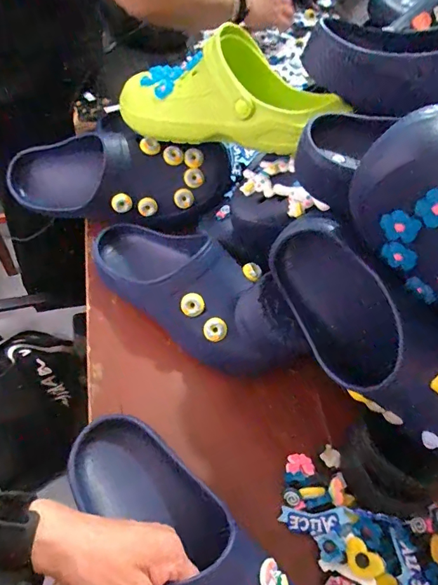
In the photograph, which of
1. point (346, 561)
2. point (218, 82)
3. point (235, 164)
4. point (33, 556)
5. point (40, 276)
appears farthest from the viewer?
point (40, 276)

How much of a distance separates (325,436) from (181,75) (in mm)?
426

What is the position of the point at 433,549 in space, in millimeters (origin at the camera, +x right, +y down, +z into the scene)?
(194, 232, 386)

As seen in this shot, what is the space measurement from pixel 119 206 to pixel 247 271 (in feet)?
0.607

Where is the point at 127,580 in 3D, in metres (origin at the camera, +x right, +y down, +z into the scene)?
(-0.060, 0.188, 0.279)

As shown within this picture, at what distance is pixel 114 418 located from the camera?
40.7 cm

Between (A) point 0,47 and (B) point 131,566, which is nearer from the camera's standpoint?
(B) point 131,566

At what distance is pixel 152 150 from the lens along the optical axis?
0.528 meters

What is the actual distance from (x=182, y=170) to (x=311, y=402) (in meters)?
0.318

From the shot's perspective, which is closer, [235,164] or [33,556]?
[33,556]

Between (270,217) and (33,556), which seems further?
(270,217)

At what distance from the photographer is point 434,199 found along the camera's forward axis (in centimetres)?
25.9

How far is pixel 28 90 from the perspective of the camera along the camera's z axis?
0.833 meters

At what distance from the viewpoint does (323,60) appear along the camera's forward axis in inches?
18.36

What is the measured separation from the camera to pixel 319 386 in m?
0.448

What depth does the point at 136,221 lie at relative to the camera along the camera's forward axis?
1.809 feet

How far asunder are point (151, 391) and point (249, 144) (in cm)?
29.2

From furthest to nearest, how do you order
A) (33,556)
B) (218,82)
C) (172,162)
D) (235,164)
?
(235,164), (172,162), (218,82), (33,556)

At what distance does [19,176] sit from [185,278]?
304mm

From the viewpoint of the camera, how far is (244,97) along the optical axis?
43.5 centimetres

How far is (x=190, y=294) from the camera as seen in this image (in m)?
0.453

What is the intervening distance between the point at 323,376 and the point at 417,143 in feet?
0.868

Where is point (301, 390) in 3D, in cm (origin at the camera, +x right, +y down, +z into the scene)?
(8.8, 10.4, 45.2)
